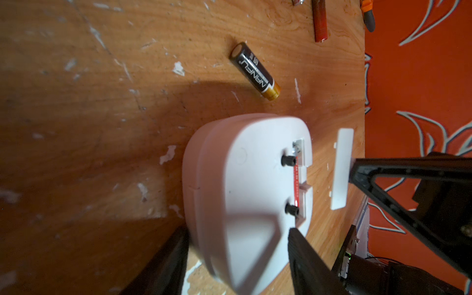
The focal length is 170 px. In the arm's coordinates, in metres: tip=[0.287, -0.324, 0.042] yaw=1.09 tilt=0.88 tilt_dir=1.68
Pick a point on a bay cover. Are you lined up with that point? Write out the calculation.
Bay cover: at (342, 168)
Spot straight below the gripper: (239, 236)
Offset right in the picture: about 0.087 m
Offset up in the picture: about 0.030 m
Picture right, in the arm's axes = (cos(yaw), sin(yaw)) = (cos(1.09), sin(1.09)) = (0.462, 0.887)
Picture up, in the arm's axes = (-sin(yaw), cos(yaw)) = (-0.887, 0.462)
Move = offset right * picture right + offset up * picture up = 0.087 * (0.462, 0.887) + 0.030 * (-0.887, 0.462) = (0.014, 0.091) m
New position = tip + move = (0.287, -0.324) + (0.014, 0.091) = (0.301, -0.233) m
Length of the move = sqrt(0.014^2 + 0.091^2) = 0.092 m
Lined up (within 0.02 m)? 0.092 >= 0.02, so no
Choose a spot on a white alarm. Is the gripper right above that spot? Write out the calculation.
White alarm: at (243, 179)
Spot straight below the gripper: (239, 236)
Offset right in the picture: about -0.010 m, ignoring height (the point only appears right of the landing spot because of the viewpoint)
Offset up in the picture: about 0.035 m
Picture right, in the arm's axes = (cos(yaw), sin(yaw)) = (cos(1.09), sin(1.09)) = (0.462, 0.887)
Picture up, in the arm's axes = (-sin(yaw), cos(yaw)) = (-0.887, 0.462)
Move = offset right * picture right + offset up * picture up = -0.010 * (0.462, 0.887) + 0.035 * (-0.887, 0.462) = (-0.036, 0.007) m
New position = tip + move = (0.287, -0.324) + (-0.036, 0.007) = (0.251, -0.317) m
Length of the move = sqrt((-0.036)^2 + 0.007^2) = 0.037 m
Lined up (within 0.02 m)? 0.037 >= 0.02, so no
